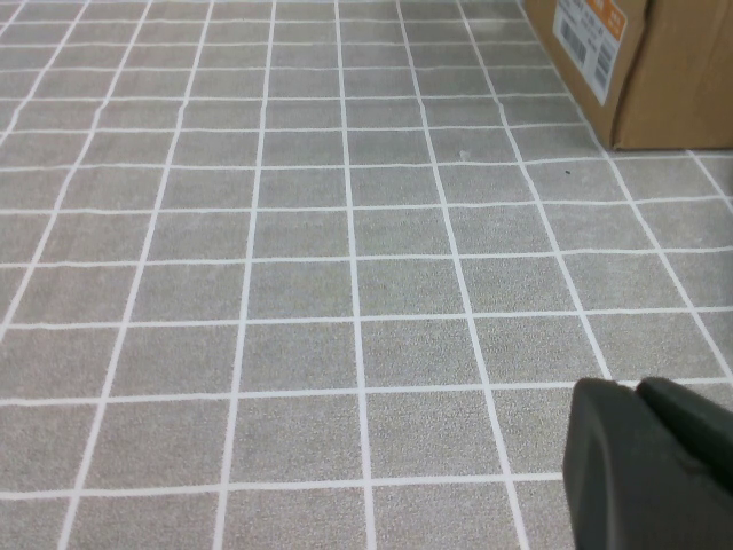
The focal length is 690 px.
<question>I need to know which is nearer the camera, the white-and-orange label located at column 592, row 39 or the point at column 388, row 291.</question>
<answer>The point at column 388, row 291</answer>
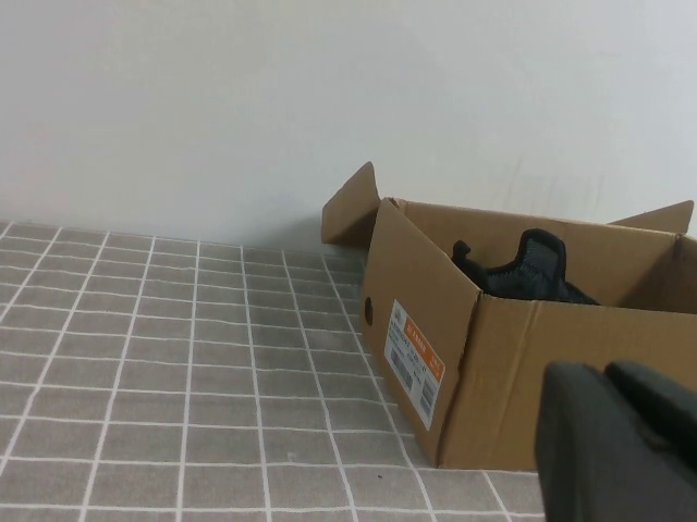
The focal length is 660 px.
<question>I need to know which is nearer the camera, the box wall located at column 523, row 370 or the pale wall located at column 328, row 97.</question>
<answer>The box wall</answer>
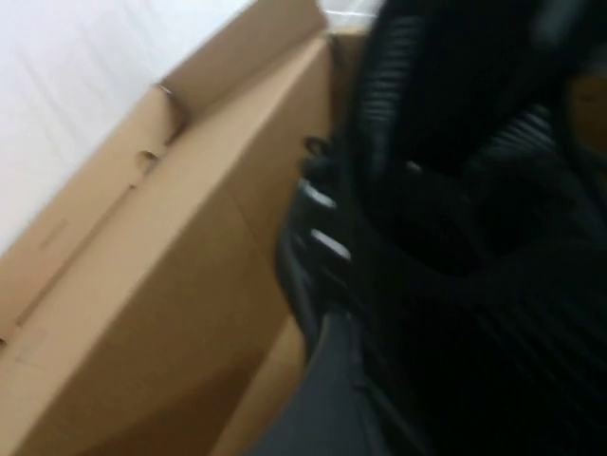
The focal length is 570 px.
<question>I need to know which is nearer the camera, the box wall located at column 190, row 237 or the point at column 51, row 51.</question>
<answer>The box wall located at column 190, row 237</answer>
